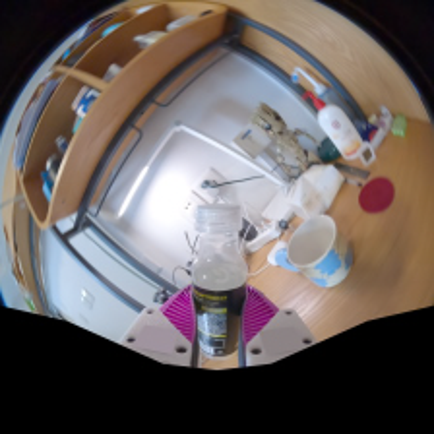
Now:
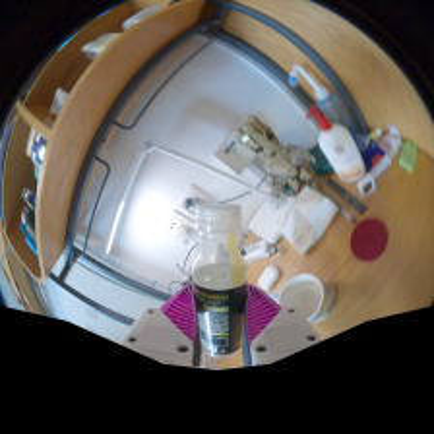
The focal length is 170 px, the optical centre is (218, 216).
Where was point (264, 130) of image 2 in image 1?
[272, 112]
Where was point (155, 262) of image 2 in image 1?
[165, 245]
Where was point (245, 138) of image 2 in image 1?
[256, 118]
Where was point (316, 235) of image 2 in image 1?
[325, 204]
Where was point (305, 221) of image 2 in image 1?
[313, 188]
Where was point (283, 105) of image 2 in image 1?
[294, 108]
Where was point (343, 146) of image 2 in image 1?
[340, 121]
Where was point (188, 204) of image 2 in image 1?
[206, 185]
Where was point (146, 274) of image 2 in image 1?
[153, 258]
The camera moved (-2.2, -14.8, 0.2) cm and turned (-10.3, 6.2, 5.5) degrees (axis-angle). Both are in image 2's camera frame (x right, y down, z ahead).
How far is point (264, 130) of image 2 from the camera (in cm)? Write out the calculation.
Same point in image 1: (272, 112)
Lens distortion: too large to triangulate
Estimated depth ≈ 29.4 cm
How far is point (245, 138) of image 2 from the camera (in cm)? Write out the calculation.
Same point in image 1: (256, 118)
Lens distortion: too large to triangulate
Estimated depth ≈ 30.6 cm
